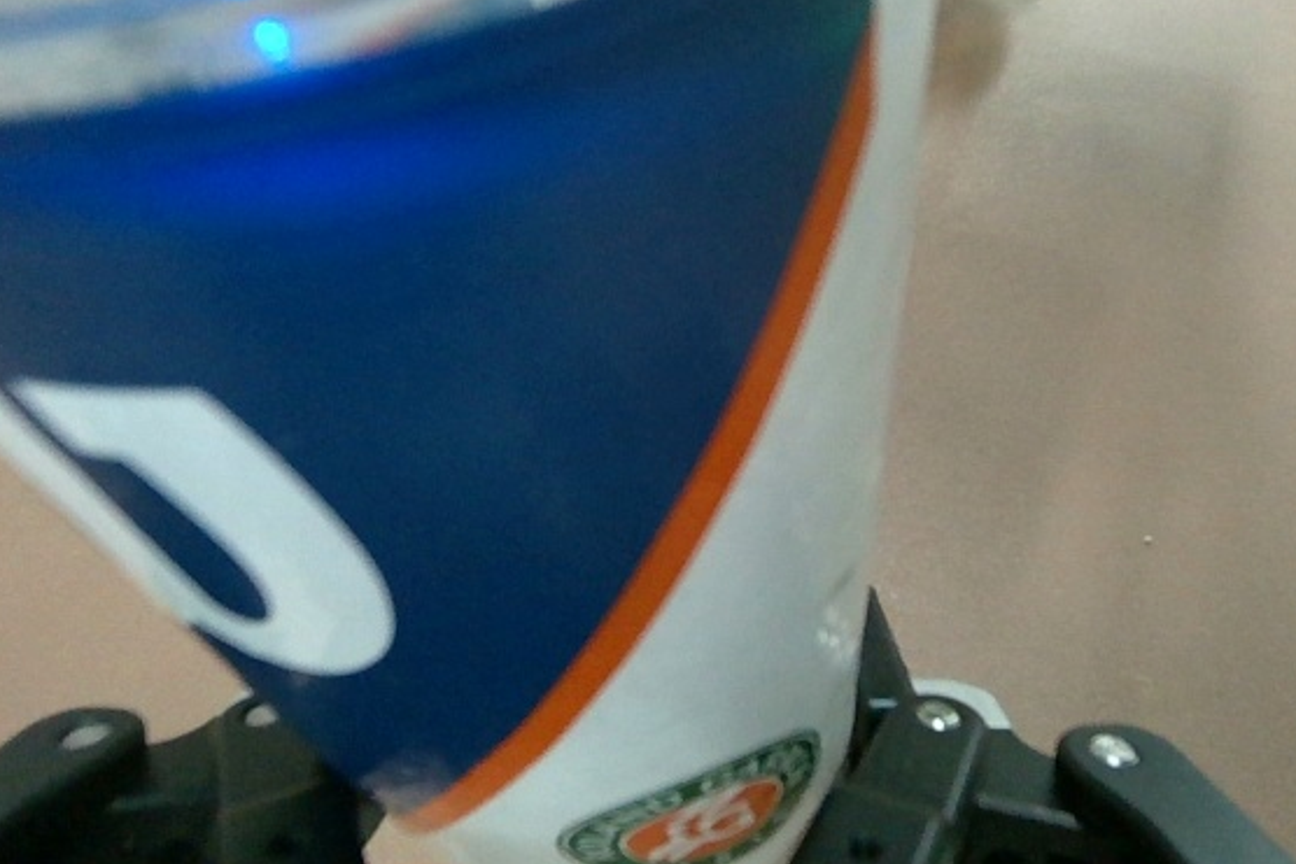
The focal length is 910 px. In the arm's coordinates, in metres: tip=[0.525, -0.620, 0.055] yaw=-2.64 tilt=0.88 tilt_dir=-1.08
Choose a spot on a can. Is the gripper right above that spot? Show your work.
Can: at (437, 115)
Going straight down, the gripper lands at: (656, 760)
Gap right in the image ≈ -0.002 m
Gap up in the image ≈ -0.033 m, after correcting for the viewing angle (in raw pixels, the point is above the landing spot)
Image right, in the arm's axes = (cos(yaw), sin(yaw)) = (cos(-2.64), sin(-2.64)) = (-0.877, -0.481)
Image up, in the arm's axes = (-sin(yaw), cos(yaw)) = (0.481, -0.877)
Move = gap right × image right + gap up × image up = -0.002 × (-0.877, -0.481) + (-0.033) × (0.481, -0.877) = (-0.014, 0.030) m
New position = tip + move = (0.525, -0.620) + (-0.014, 0.030) = (0.511, -0.590) m
Distance to move = √((-0.014)² + 0.030²) = 0.033 m
Lined up (within 0.02 m)? 0.033 ≥ 0.02, so no
